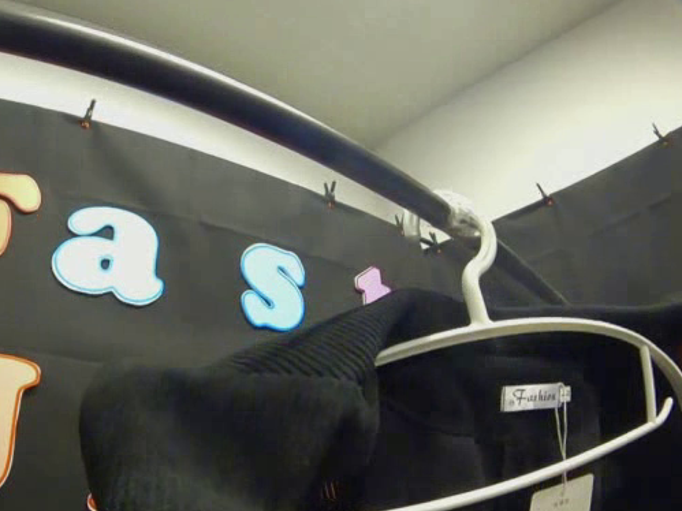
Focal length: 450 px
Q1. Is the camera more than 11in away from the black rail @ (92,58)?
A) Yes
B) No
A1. B) No

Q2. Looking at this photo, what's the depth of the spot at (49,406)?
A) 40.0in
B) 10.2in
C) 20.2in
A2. C) 20.2in

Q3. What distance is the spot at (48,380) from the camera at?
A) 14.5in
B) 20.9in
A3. B) 20.9in

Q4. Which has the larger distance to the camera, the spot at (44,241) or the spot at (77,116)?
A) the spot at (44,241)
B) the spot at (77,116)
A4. B) the spot at (77,116)

